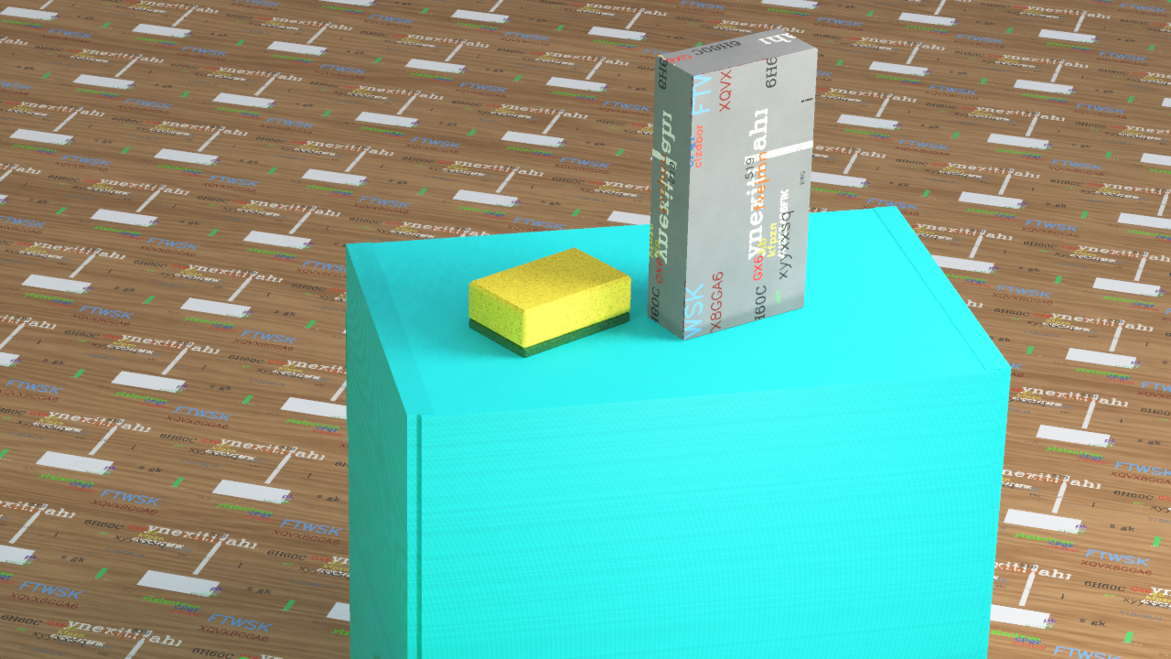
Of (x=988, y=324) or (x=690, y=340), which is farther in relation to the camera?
(x=988, y=324)

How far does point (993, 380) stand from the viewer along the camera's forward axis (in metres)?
2.10

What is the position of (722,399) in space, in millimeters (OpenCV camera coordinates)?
(82, 42, 2071)

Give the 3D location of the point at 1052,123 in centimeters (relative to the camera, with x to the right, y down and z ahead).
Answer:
(49.9, -22.0, 369.6)

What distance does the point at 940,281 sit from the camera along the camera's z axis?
2217 mm

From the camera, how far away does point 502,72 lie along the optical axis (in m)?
3.79

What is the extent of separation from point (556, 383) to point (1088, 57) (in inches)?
75.39

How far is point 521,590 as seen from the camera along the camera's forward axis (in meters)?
2.10

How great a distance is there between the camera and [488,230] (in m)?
3.42

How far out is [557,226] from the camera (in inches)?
134.98

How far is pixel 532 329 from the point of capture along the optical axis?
82.71 inches

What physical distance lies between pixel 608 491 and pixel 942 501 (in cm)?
21.3

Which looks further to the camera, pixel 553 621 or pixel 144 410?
pixel 144 410

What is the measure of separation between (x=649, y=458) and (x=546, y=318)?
0.11 m

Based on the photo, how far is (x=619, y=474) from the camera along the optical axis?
2079 mm

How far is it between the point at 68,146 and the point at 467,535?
5.276 feet

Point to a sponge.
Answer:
(549,302)
